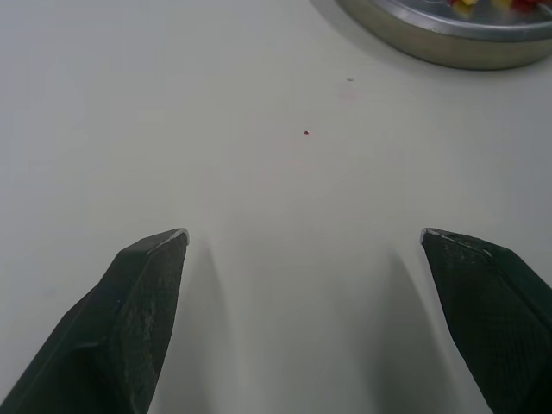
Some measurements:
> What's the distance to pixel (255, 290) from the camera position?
about 109 mm
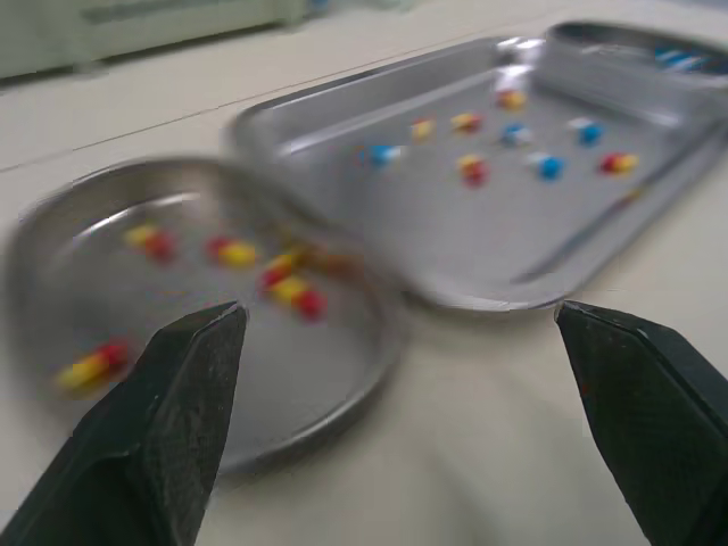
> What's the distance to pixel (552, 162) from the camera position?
about 265 mm
